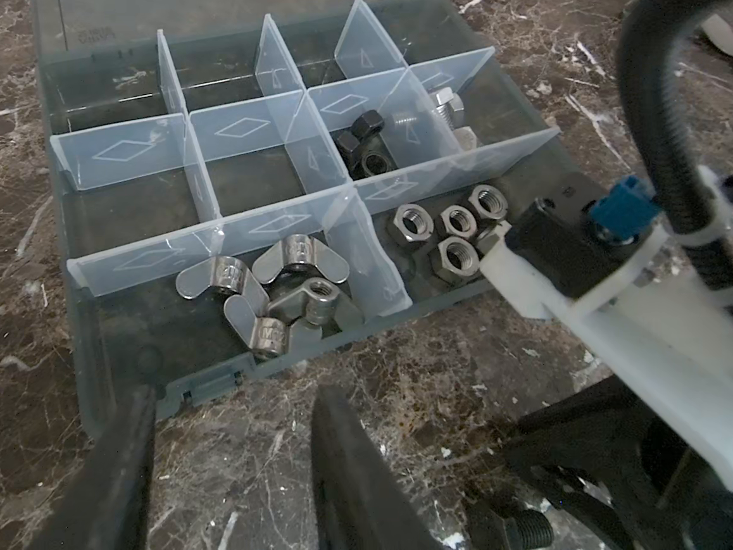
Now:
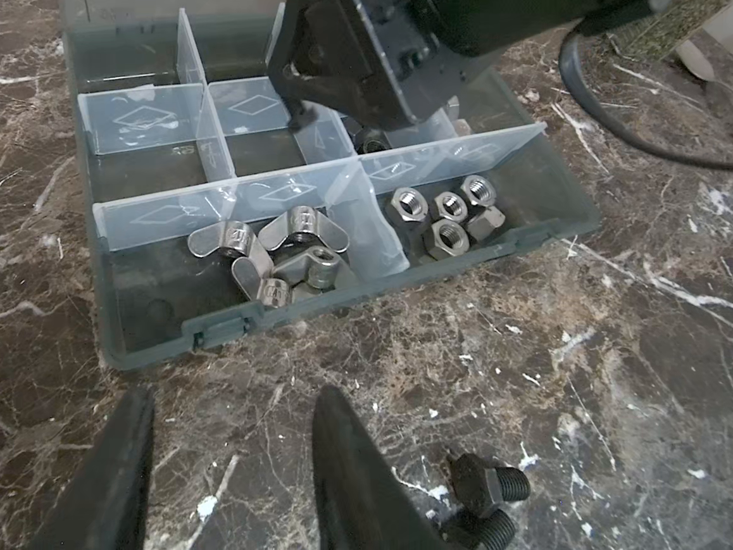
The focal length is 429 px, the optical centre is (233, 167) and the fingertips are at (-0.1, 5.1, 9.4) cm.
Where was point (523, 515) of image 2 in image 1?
out of view
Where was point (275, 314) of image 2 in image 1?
[269, 366]
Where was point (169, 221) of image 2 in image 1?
[154, 264]
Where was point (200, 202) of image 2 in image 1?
[186, 242]
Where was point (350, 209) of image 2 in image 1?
[349, 233]
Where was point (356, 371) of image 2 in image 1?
[361, 410]
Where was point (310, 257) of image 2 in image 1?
[307, 293]
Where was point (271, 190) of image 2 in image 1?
[262, 223]
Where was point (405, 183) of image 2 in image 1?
[408, 199]
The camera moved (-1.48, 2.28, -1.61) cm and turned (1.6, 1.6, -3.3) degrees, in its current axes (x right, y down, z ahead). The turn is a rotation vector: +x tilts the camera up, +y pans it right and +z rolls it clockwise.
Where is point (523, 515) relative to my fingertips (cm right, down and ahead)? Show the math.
Match in image 1: out of view, so can't triangulate
Estimated depth ~ 21.8 cm
Right of the camera ~ 14.8 cm
Down from the camera ~ 16.6 cm
Offset = (right, down, depth) - fingertips = (14.8, 16.6, 21.8) - (-0.1, 5.1, 9.4) = (14.9, 11.5, 12.4) cm
If I closed now, would that point be between the fingertips? no
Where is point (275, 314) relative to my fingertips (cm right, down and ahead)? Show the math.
Match in image 1: (269, 366)
Lens distortion: small
Without the rotation = (269, 366) rotated by (-1.6, -1.6, 3.3) degrees = (245, 382)
Parallax in y = 382 - 314 = 68 px
Pixels from centre = 382 - 167 = 215 px
Depth = (focal length * move down - pixels from centre * move ahead) / parallax = (429 * 2.28 - 215 * (-1.61)) / 68 = (978.12 - (-346.15)) / 68 = 1324.27 / 68 = 19.5 cm
Right of the camera ~ 1.9 cm
Down from the camera ~ 6.2 cm
Offset = (right, down, depth) - fingertips = (1.9, 6.2, 19.5) - (-0.1, 5.1, 9.4) = (2.0, 1.1, 10.1) cm
If I closed now, would that point be between the fingertips? no
